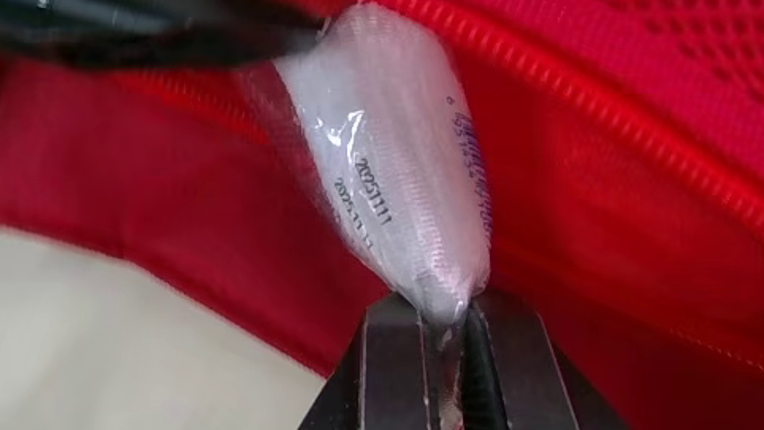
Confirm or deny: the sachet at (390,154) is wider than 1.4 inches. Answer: Nope
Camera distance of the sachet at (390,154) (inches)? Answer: Its depth is about 3 inches.
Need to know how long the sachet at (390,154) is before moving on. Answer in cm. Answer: Maybe 4 centimeters.
